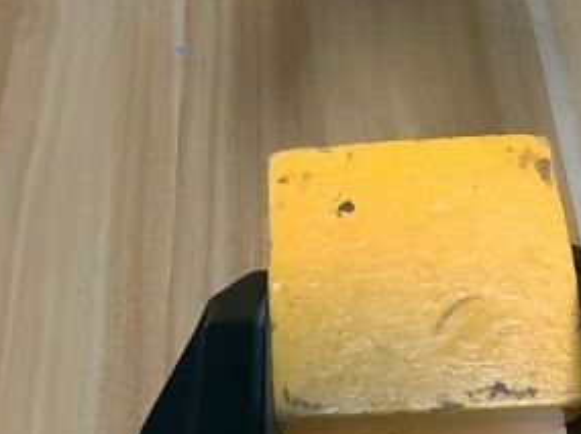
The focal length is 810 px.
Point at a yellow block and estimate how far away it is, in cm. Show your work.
Location: (425, 320)
Edge pixels: (269, 307), (576, 289)
Apparent size = √((576 - 269)² + (307 - 289)²) = 308 px
Real size ≈ 3.9 cm
Distance from the camera = focal length · real size / apparent size = 810 · 3.9 / 308 = 10.3 cm
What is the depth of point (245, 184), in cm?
29.0
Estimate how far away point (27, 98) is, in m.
0.329
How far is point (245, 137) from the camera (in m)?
0.299
